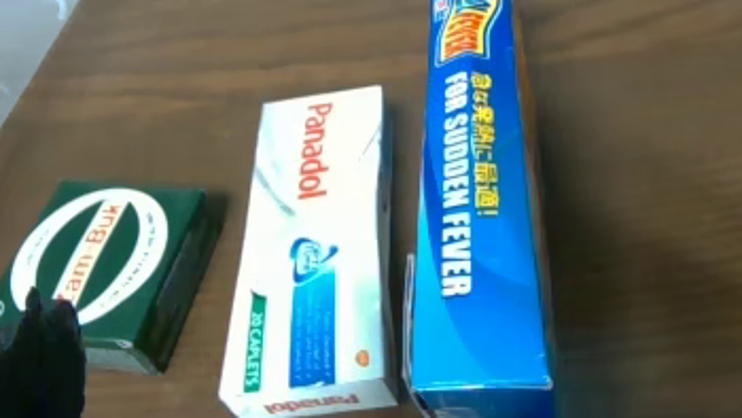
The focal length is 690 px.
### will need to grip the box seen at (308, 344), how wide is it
49 mm.

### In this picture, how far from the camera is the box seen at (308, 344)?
209 mm.

